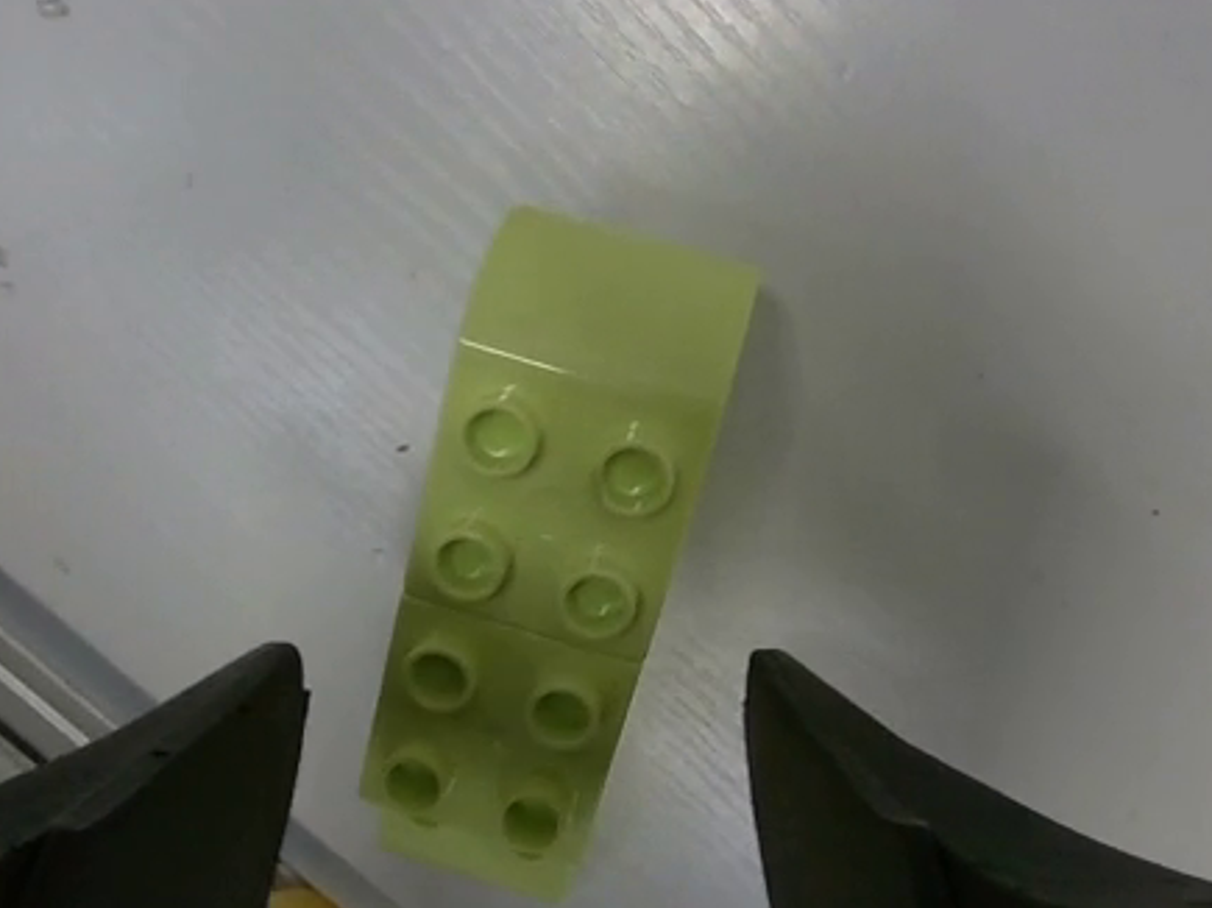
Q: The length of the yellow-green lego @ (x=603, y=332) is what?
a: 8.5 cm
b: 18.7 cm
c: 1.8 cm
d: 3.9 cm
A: a: 8.5 cm
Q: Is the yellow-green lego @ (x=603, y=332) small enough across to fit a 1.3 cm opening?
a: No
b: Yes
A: a: No
